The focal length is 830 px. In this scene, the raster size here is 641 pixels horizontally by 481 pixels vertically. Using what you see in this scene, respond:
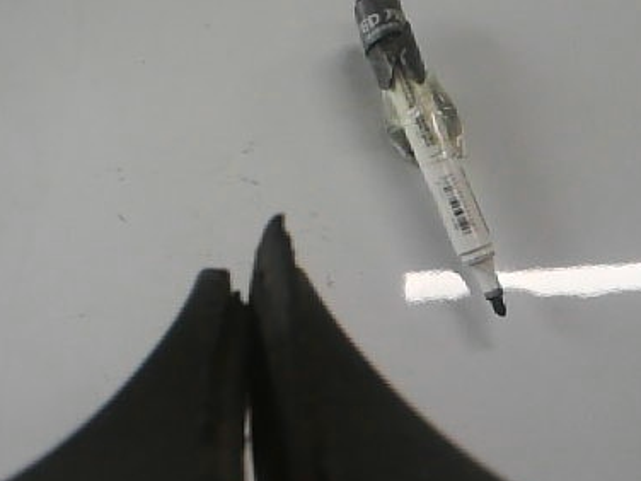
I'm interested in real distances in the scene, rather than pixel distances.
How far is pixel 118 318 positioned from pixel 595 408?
0.190 metres

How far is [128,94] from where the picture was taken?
36.1 cm

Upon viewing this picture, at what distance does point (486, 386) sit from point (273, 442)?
257mm

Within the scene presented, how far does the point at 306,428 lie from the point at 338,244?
269mm

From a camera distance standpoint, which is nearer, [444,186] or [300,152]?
[444,186]

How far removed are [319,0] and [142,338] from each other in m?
0.165

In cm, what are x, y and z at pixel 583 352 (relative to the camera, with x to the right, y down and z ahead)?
(10.1, 4.2, 34.1)

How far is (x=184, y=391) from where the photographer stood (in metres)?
0.088

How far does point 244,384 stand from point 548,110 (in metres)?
0.274

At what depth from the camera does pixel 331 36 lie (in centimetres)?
36.2

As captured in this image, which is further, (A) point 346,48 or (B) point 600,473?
(A) point 346,48

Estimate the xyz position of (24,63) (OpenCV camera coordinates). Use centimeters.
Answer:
(-13.4, -7.9, 36.5)

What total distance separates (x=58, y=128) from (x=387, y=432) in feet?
1.020

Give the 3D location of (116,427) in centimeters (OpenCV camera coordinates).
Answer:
(-1.9, 1.7, 8.0)

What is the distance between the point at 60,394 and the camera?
346 mm

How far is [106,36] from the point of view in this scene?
36.5cm

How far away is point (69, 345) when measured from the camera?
13.72 inches

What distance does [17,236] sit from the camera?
0.355m

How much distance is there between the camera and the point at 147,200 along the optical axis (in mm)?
355

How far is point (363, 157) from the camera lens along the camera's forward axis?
1.163ft
